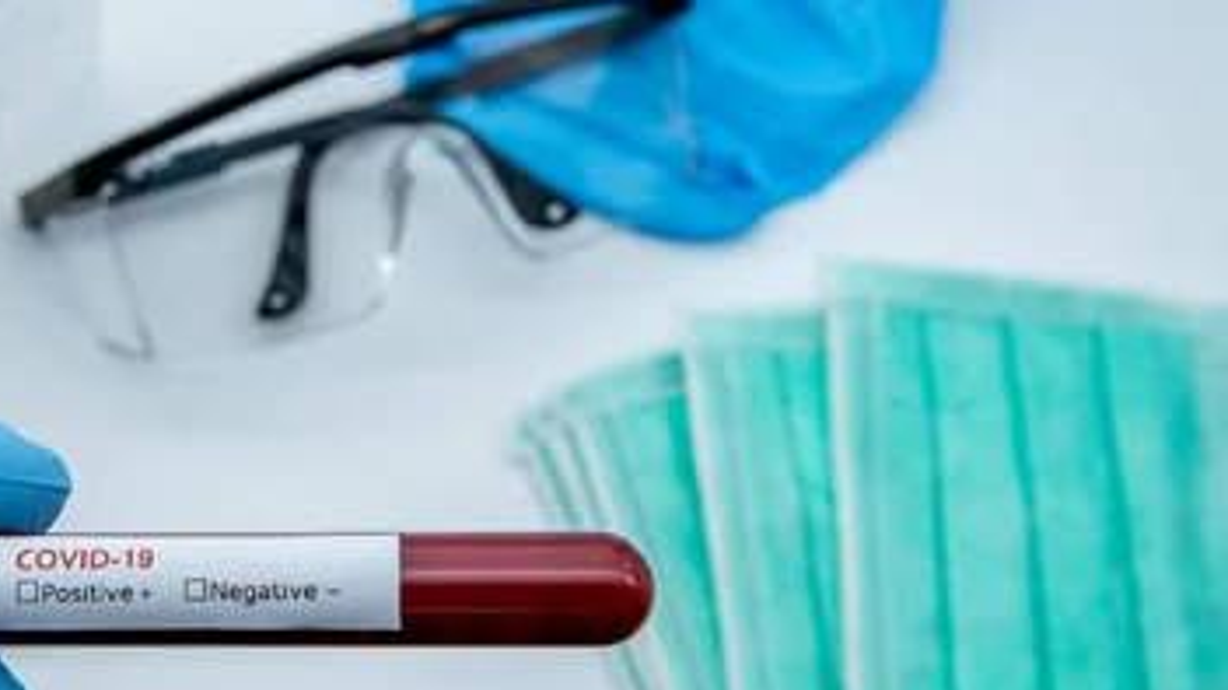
Say which is more distant from the camera: point column 1061, row 499 or the dark red blood sample @ column 442, row 604.
=> I'd go with point column 1061, row 499.
Please compare the test tube @ column 295, row 590 and the green surgical mask @ column 676, row 649 and say which is nearer to the camera.
=> I'd say the test tube.
What's the camera's distance to the clear lens of glasses @ column 271, row 246?
=> Roughly 75cm.
Estimate depth: point column 820, row 418.
=> Approximately 71cm.
How far back from the lens is point column 477, row 250?
=> It's about 75cm away.
Distance from the dark red blood sample @ column 442, row 604 to the green surgical mask @ column 676, row 649?
=> Close to 16cm.
